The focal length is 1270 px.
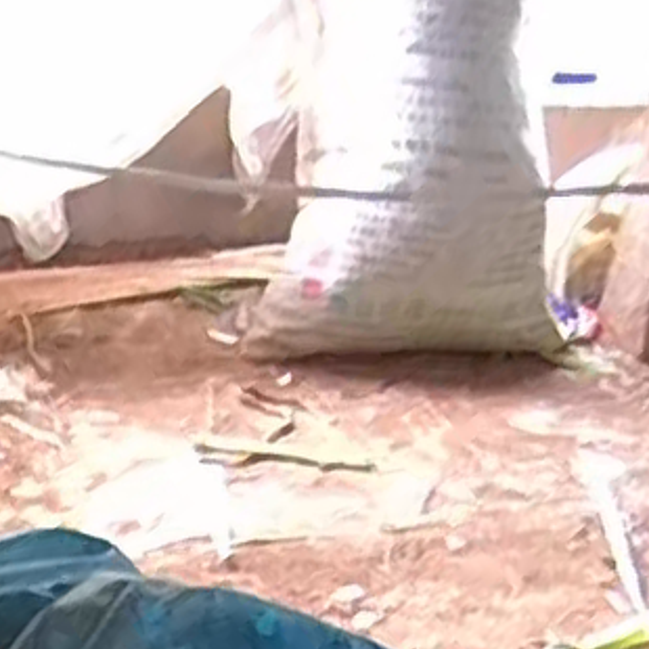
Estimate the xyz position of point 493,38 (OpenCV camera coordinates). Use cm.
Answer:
(21.1, -35.9, 168.4)

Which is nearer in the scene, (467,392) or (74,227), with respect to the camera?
(467,392)

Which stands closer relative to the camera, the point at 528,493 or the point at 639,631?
the point at 639,631

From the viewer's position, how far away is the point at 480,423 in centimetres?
168.3

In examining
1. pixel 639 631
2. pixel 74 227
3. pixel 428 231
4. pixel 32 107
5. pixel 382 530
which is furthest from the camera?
pixel 32 107

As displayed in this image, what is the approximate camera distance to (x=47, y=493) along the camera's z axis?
4.565 ft

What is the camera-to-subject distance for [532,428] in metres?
1.671

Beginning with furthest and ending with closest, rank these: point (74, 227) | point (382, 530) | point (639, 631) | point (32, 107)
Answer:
point (32, 107) → point (74, 227) → point (382, 530) → point (639, 631)

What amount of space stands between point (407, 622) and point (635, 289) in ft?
2.766

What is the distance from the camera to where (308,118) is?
1.865 meters

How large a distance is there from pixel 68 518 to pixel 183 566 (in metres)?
0.172

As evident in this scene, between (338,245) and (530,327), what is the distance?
0.343m

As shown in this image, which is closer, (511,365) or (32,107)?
(511,365)

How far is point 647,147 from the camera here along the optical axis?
184.8cm

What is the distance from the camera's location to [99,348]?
1.822 meters

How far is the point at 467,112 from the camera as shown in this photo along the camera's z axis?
5.642 ft

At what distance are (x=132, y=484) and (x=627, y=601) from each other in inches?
21.63

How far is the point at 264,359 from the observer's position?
1778mm

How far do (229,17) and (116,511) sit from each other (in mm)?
914

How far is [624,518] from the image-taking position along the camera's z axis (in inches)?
58.29

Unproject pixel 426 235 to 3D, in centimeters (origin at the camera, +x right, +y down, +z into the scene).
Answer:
(13.5, -11.8, 175.2)

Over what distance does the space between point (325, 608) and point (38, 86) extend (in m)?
1.336

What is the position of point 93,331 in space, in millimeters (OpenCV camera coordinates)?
(-333, 10, 1819)
